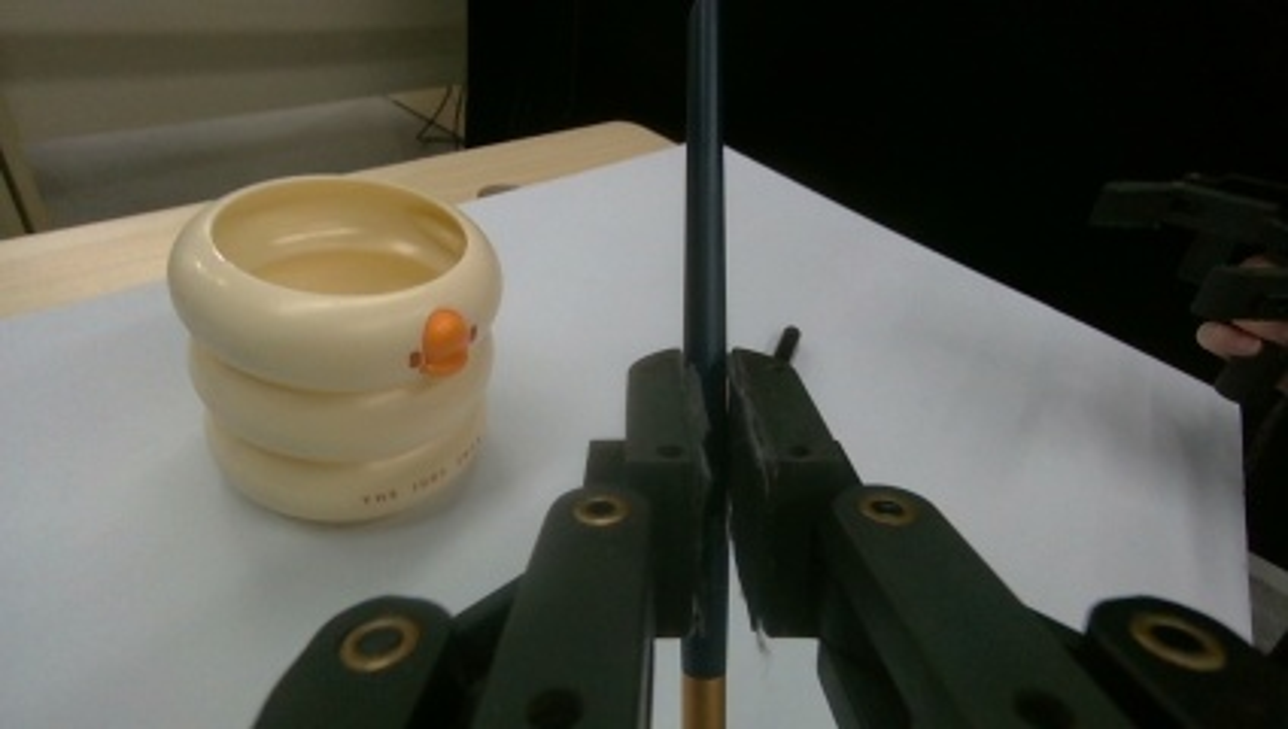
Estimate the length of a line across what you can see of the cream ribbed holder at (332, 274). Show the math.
Real span ~ 12.5 cm
Opposite edges: (334, 177), (334, 520)
Apparent span = 520 - 177 = 343 px
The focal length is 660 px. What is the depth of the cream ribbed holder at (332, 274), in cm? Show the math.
Distance = focal length * real span / apparent span = 660 * 12.5 / 343 = 24.1 cm
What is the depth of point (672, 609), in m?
0.080
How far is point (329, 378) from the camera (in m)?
0.196
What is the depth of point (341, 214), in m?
0.247
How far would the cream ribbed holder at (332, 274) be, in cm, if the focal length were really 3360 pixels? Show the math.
Distance = focal length * real span / apparent span = 3360 * 12.5 / 343 = 122.4 cm
